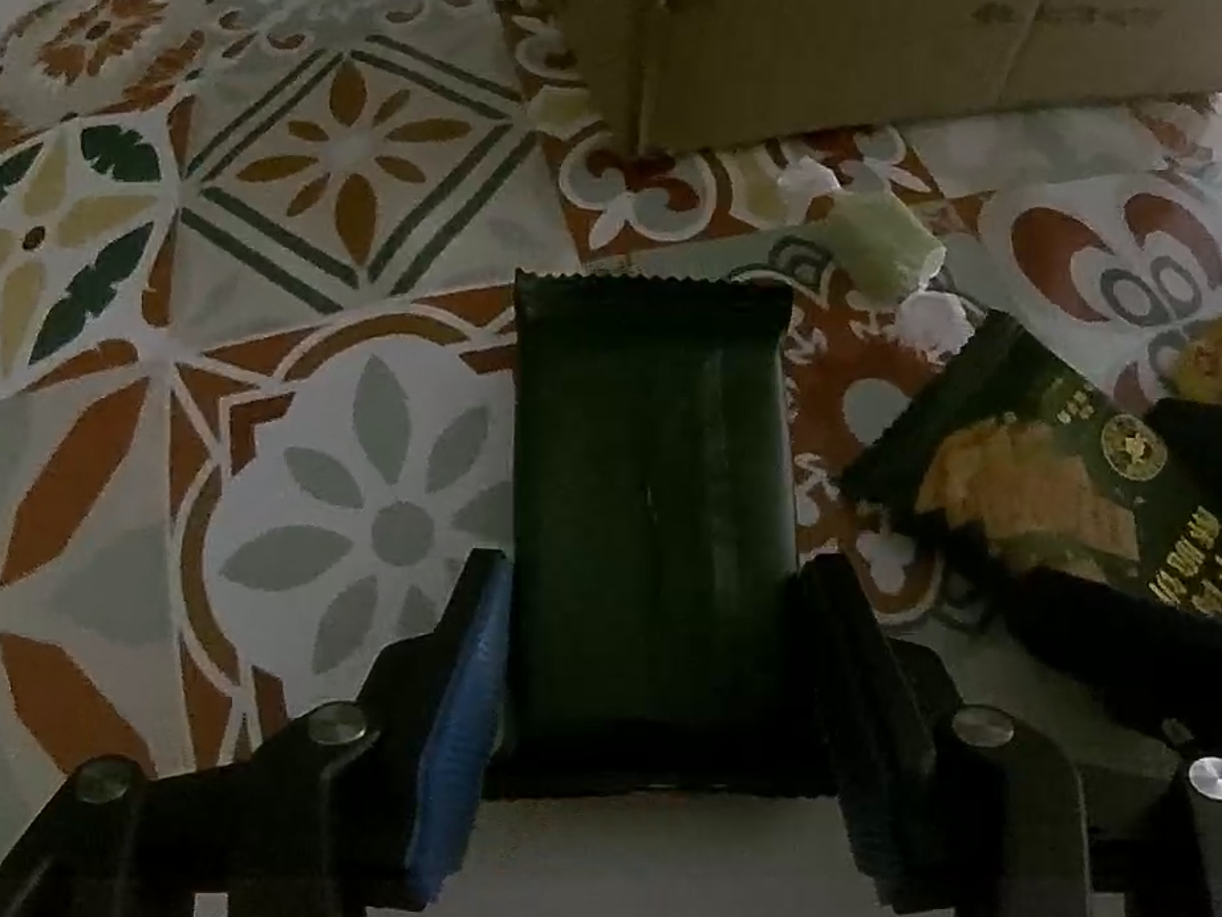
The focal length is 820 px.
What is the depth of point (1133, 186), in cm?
20.0
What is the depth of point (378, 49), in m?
0.204
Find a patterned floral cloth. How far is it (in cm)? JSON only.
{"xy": [67, 402], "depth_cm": 13.9}
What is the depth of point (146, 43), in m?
0.207
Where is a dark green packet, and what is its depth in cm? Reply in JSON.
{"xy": [656, 672], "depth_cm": 11.4}
